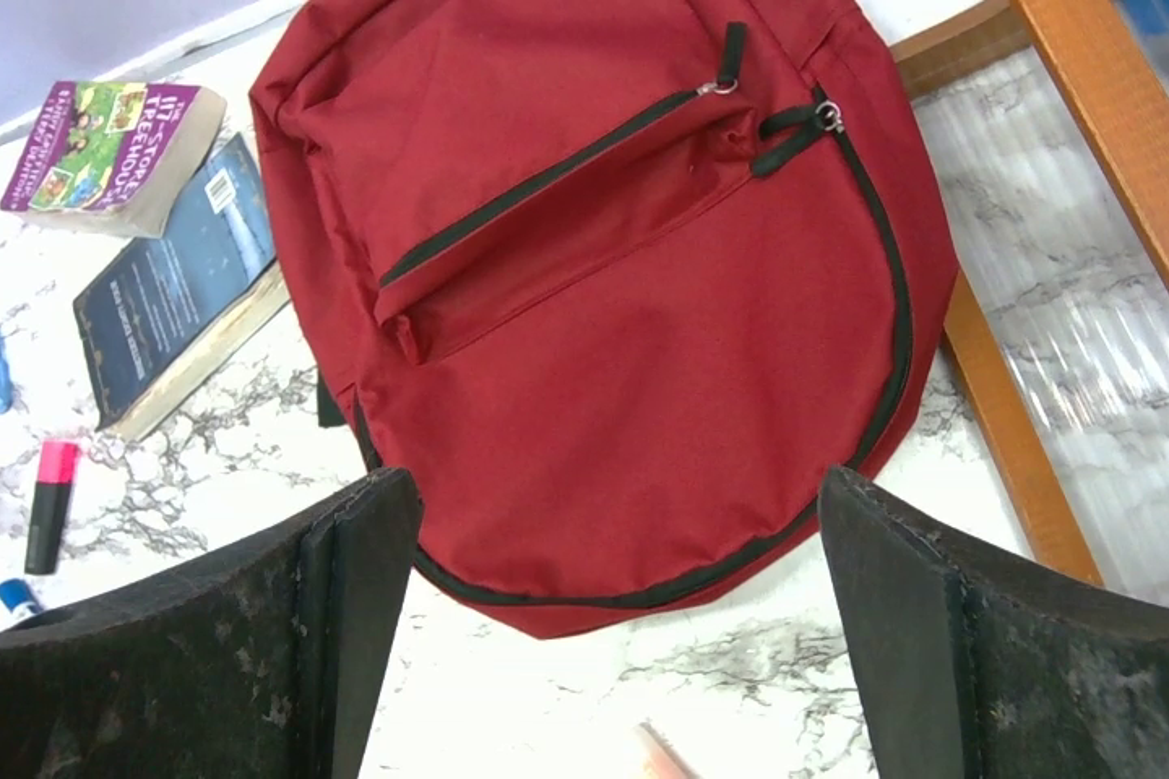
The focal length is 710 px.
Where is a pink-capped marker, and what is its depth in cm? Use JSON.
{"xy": [60, 455], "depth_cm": 55.9}
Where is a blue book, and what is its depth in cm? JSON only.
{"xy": [184, 296], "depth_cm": 52.5}
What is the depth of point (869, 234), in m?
0.309
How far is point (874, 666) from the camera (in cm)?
11.3
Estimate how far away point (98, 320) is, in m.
0.559
